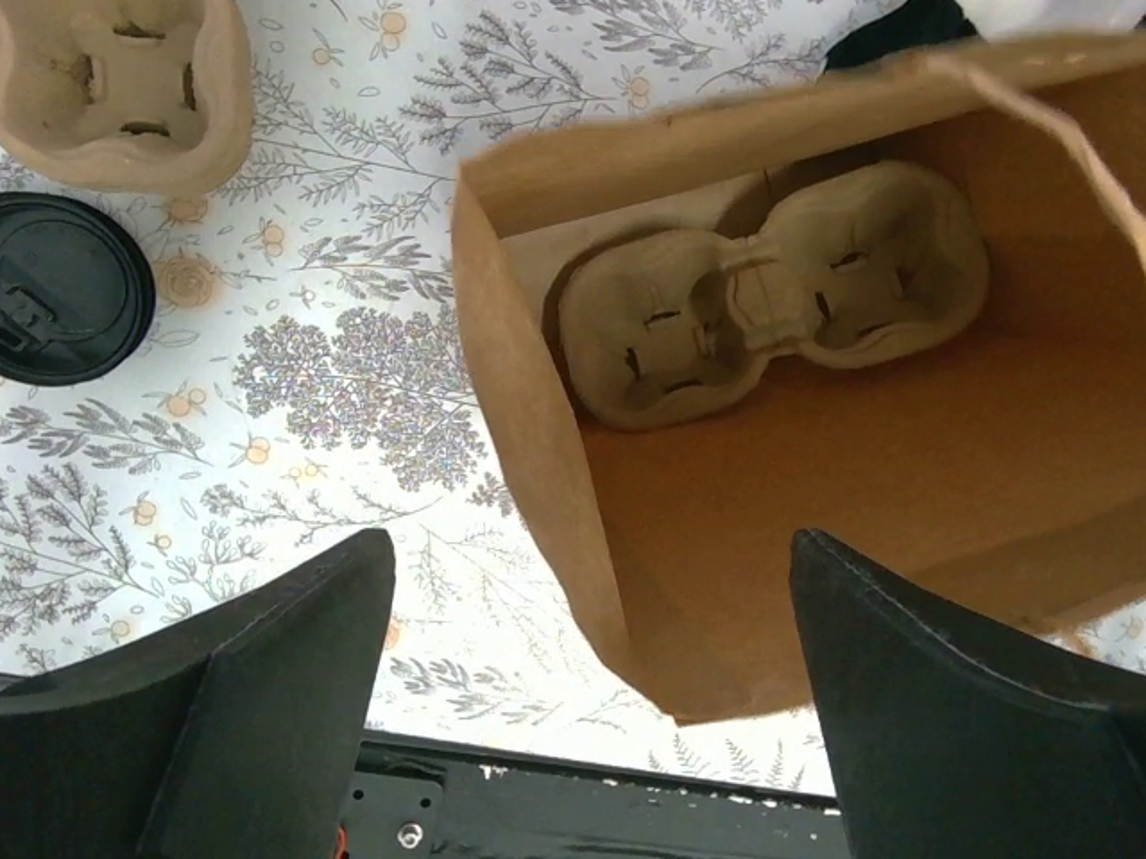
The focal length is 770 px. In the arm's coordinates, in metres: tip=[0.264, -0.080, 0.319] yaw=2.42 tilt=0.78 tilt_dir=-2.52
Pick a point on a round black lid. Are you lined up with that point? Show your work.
Round black lid: at (36, 269)
Spot straight below the gripper: (489, 408)
Offset right in the image ~ -0.222 m
Offset up in the image ~ 0.074 m
Image right, in the arm's axes = (cos(yaw), sin(yaw)) = (cos(2.42), sin(2.42)) = (-0.751, 0.661)
Image up, in the arm's axes = (-sin(yaw), cos(yaw)) = (-0.661, -0.751)
Move = offset right * image right + offset up * image up = -0.222 * (-0.751, 0.661) + 0.074 * (-0.661, -0.751) = (0.118, -0.202) m
Target = tip + move = (0.264, -0.080) + (0.118, -0.202) = (0.382, -0.282) m
Length of the move = sqrt(0.118**2 + (-0.202)**2) = 0.234 m
Lined up (within 0.02 m)? 0.234 >= 0.02, so no
